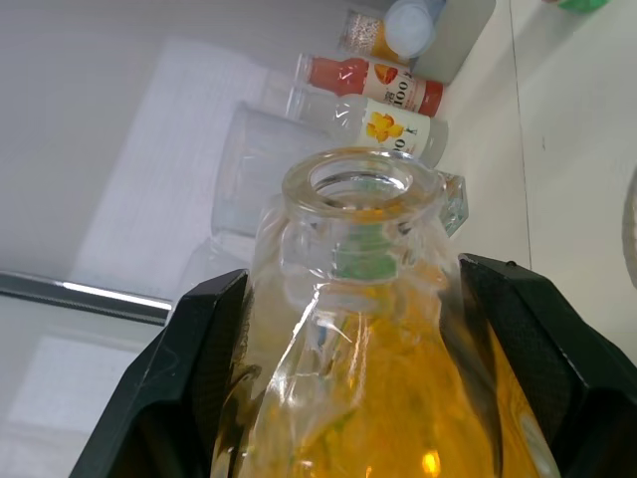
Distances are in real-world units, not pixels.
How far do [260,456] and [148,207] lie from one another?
67.8 centimetres

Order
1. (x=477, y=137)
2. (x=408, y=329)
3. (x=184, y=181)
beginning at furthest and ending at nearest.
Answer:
(x=184, y=181)
(x=477, y=137)
(x=408, y=329)

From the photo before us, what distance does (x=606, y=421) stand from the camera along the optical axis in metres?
0.06

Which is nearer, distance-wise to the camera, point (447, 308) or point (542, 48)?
point (447, 308)

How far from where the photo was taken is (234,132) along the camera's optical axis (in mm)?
493

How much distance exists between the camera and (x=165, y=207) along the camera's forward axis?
683mm

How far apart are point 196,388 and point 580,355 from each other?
0.204ft

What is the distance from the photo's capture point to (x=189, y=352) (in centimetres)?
6.6

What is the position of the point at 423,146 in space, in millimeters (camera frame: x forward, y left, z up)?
(461, -124, 108)

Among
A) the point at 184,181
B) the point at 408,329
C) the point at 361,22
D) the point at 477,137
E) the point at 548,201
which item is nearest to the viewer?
the point at 408,329

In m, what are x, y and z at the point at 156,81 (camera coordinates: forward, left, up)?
(0.693, 0.287, 0.280)

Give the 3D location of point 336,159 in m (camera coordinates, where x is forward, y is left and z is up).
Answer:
(0.111, -0.005, 0.022)

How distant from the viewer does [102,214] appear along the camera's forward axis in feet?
2.19

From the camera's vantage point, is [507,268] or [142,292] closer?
[507,268]

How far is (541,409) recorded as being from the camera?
0.222 feet

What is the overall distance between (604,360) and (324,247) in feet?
0.18

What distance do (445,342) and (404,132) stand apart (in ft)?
1.36

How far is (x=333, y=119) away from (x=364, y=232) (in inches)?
16.10

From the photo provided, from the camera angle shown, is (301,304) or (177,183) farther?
(177,183)

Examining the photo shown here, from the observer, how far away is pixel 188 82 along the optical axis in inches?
27.68

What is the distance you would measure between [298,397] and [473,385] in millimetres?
34

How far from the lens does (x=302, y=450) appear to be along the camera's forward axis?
0.230 feet

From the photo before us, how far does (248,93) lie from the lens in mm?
733
